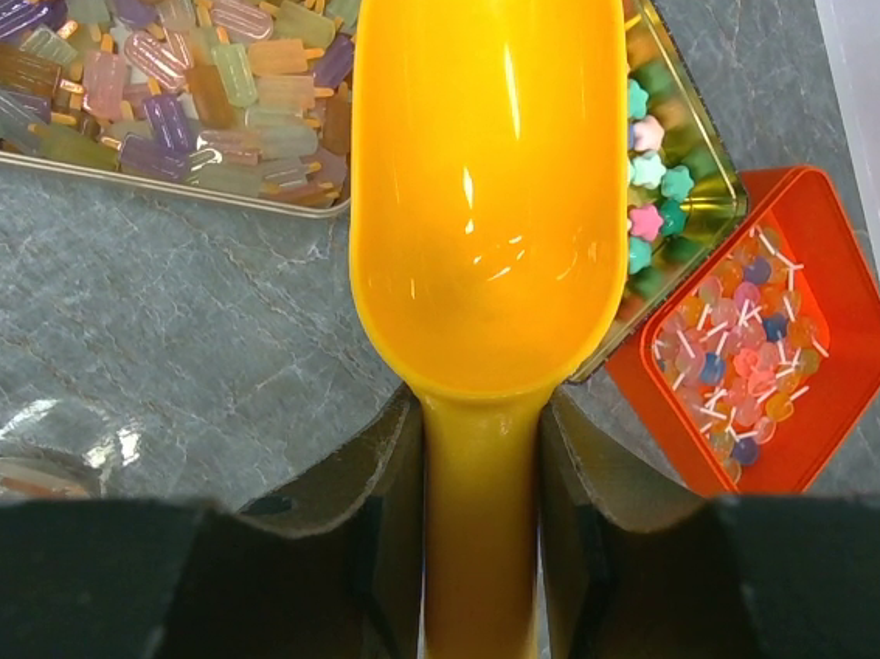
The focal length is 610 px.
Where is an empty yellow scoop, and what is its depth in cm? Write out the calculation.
Position in the image: (486, 160)
Opposite edges: (354, 299), (620, 299)
Span in pixels = 620 − 354 = 266 px
True span ≈ 5.4 cm
Distance from the camera = focal length × true span ÷ span in pixels = 610 × 5.4 ÷ 266 = 12.4 cm
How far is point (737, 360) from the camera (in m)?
0.440
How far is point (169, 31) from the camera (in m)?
0.271
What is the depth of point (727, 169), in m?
0.373
